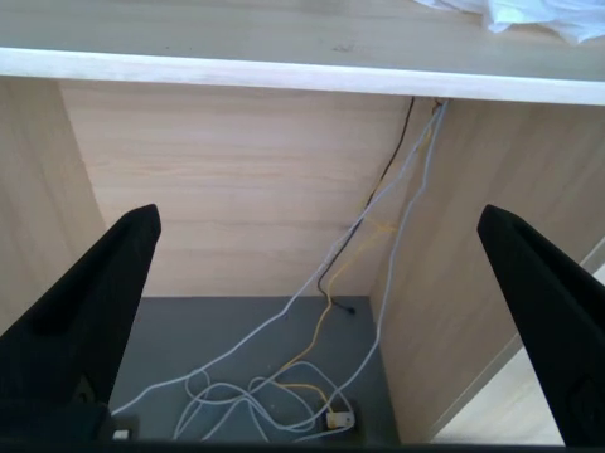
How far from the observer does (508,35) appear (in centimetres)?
35.4

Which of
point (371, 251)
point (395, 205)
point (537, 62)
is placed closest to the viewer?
point (537, 62)

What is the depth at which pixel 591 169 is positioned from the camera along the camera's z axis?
49.8cm

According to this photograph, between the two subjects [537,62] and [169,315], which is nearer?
[537,62]

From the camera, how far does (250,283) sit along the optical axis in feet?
4.01

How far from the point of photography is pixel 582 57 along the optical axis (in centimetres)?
32.9

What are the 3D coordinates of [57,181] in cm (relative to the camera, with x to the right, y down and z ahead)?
(-45.8, -8.4, 77.6)

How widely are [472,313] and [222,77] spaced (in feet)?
2.09

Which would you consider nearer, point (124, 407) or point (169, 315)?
point (124, 407)

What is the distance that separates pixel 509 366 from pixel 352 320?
62.0cm

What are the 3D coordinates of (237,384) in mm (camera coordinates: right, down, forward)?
(-169, 416, 1091)

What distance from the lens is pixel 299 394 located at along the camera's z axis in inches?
42.83

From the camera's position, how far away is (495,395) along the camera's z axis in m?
0.73

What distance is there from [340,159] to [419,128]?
0.17 metres

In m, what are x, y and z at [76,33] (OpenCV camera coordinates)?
(-0.150, -0.128, 0.276)

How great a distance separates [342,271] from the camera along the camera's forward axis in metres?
1.21

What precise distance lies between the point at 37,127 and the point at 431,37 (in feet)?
2.18

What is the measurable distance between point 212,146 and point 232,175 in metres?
0.09

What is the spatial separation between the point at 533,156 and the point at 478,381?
0.38 meters

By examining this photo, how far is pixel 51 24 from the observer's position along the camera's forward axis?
286mm

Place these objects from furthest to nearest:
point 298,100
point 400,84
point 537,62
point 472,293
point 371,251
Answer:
point 371,251 → point 298,100 → point 472,293 → point 537,62 → point 400,84

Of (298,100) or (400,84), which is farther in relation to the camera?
(298,100)

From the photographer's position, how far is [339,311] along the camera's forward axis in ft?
4.10
